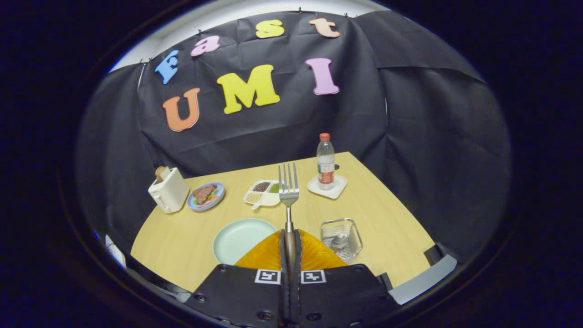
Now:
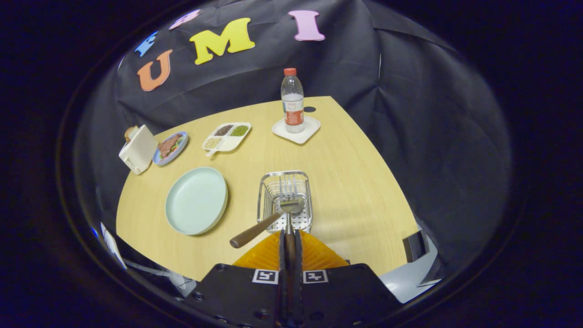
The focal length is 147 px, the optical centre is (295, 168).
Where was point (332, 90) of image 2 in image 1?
[348, 144]
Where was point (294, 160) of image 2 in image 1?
[331, 213]
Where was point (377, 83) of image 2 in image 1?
[386, 130]
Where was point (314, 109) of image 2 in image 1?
[338, 166]
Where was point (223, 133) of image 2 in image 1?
[262, 189]
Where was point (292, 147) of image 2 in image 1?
[328, 202]
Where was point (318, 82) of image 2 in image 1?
[336, 138]
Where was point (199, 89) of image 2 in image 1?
[229, 142]
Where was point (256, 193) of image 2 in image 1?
hidden
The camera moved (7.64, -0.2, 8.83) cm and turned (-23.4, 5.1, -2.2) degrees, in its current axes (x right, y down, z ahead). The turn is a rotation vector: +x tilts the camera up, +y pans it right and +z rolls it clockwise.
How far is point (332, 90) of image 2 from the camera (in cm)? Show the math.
In image 1: (348, 144)
Lens distortion: too large to triangulate
Depth ≈ 73.5 cm
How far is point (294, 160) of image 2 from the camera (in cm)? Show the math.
In image 1: (331, 213)
Lens distortion: too large to triangulate
Depth ≈ 38.5 cm
